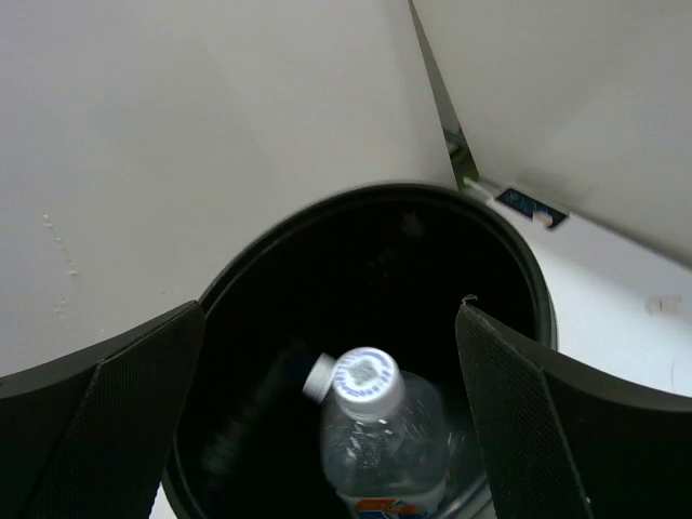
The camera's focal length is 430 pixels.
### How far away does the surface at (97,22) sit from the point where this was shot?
Its depth is about 0.386 m.

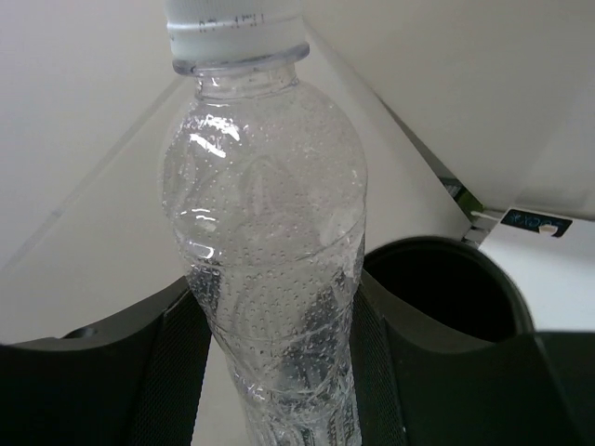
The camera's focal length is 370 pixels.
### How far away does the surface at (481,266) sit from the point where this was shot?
Its depth is about 0.277 m.

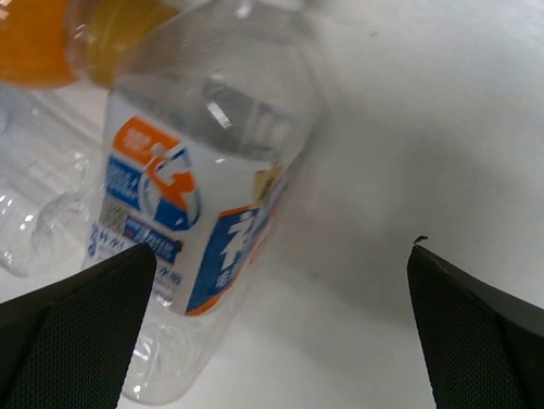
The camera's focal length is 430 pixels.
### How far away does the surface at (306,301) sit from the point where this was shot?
Its depth is about 0.214 m.

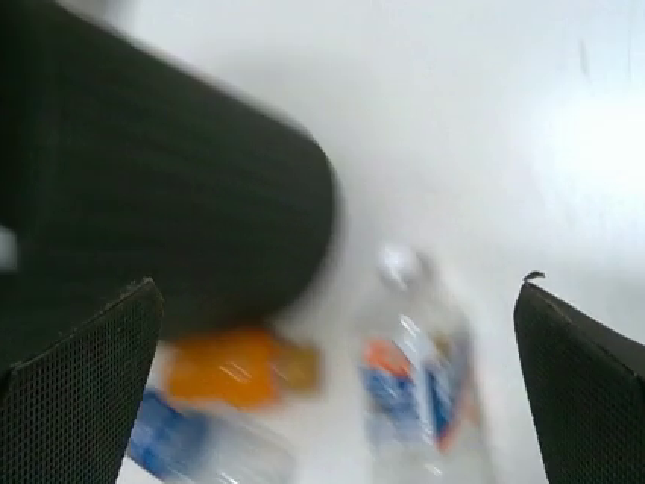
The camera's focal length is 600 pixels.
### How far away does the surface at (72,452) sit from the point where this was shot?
Its depth is about 0.110 m.

